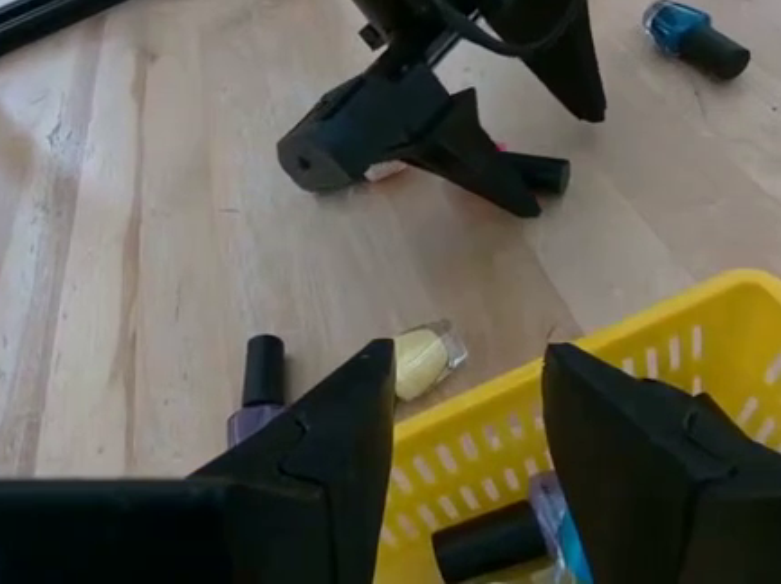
Along the approach axis only, how far from the fingertips to the blue bottle located at 677,24? [cm] Return JSON.
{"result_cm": 21.7}
Does the blue bottle located at 677,24 lie on the left-hand or right-hand side of the gripper? Return JSON.
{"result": "right"}
Check the wrist cam and decide if the hand goes up or down to aim at the blue bottle located at 677,24. Return JSON.
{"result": "up"}
